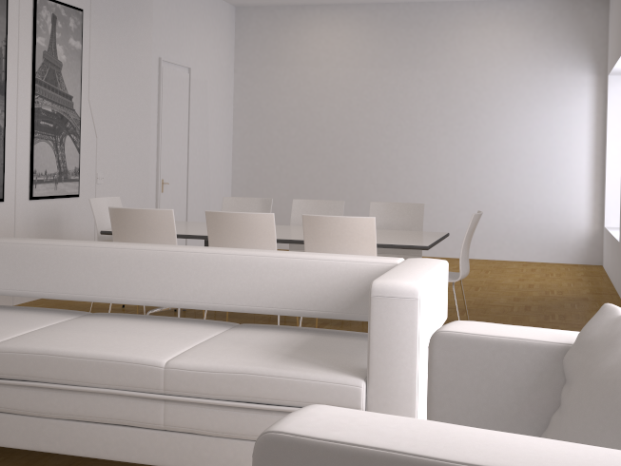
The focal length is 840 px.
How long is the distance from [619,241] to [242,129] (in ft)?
18.9

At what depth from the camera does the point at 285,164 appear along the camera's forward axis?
1207 cm

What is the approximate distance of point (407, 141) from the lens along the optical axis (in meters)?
11.6

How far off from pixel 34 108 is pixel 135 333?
4323 mm

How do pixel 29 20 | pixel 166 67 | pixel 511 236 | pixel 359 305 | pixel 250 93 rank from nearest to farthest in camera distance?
1. pixel 359 305
2. pixel 29 20
3. pixel 166 67
4. pixel 511 236
5. pixel 250 93

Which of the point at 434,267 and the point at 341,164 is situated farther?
the point at 341,164

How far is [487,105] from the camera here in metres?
11.2

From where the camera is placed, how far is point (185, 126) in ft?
34.9

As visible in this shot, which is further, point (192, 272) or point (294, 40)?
point (294, 40)

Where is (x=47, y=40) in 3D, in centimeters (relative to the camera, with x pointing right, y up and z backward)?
(-232, 169, -736)

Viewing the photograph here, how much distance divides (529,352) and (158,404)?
1579mm

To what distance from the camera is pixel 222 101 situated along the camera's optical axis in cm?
1180

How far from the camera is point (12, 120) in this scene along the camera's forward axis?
6999 mm

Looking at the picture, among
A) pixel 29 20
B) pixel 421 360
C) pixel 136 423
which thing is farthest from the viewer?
pixel 29 20

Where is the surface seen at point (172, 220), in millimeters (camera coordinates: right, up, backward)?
(-913, 88, -5621)

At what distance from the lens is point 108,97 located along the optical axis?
334 inches

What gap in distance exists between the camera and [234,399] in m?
3.08

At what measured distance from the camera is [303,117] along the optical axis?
1194 cm

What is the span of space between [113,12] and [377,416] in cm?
778

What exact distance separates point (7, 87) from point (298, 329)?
4308mm

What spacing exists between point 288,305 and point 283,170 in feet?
28.0

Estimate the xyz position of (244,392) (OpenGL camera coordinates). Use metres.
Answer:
(-0.23, -0.56, -3.06)

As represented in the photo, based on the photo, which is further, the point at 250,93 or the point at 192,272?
the point at 250,93
